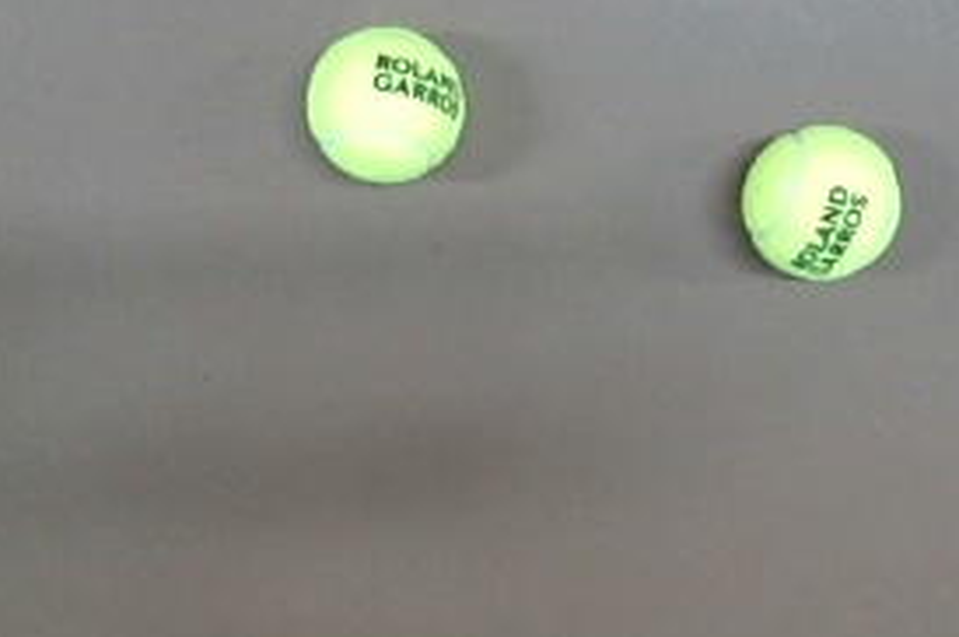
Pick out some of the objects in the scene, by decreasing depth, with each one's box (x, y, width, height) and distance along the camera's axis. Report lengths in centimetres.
- yellow tennis ball: [742, 126, 161, 154], 57.3 cm
- yellow tennis ball: [308, 28, 158, 158], 56.8 cm

